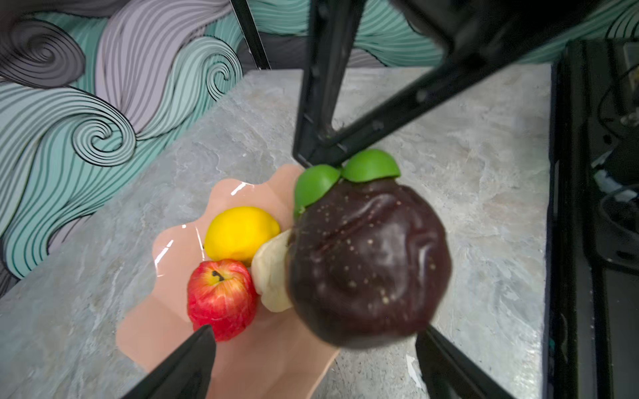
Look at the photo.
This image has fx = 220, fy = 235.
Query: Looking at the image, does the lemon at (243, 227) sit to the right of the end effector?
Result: No
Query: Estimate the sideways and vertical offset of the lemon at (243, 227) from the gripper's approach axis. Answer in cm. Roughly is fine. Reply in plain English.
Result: The alignment correction needed for the lemon at (243, 227) in the gripper's own frame is 8 cm left and 5 cm down.
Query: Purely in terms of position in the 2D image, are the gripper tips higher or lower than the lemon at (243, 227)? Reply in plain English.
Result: The gripper tips are lower in the 2D image.
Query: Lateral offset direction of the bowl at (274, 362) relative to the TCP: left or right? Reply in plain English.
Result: Relative to the gripper, the bowl at (274, 362) is on the left.
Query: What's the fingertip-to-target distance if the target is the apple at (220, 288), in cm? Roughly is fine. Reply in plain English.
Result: The distance separating the apple at (220, 288) from the fingertips is 14 cm.
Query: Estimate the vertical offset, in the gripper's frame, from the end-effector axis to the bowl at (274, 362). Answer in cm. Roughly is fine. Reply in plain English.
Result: The gripper's vertical error to the bowl at (274, 362), expressed in its own frame, is 12 cm down.
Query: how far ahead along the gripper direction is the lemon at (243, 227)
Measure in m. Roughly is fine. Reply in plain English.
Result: Along the gripper's pointing direction, the lemon at (243, 227) lies ahead of the fingertips by 0.15 m.
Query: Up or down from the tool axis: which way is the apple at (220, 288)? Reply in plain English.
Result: For pointing at the apple at (220, 288), the required vertical shift in the end effector's frame is down.
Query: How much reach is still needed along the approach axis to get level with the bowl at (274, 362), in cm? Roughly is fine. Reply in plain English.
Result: The forward offset of the bowl at (274, 362) from the gripper's fingertips along the tool axis is 6 cm.
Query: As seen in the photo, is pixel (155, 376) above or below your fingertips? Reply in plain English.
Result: Pixel (155, 376) appears below the fingertips in the photo.
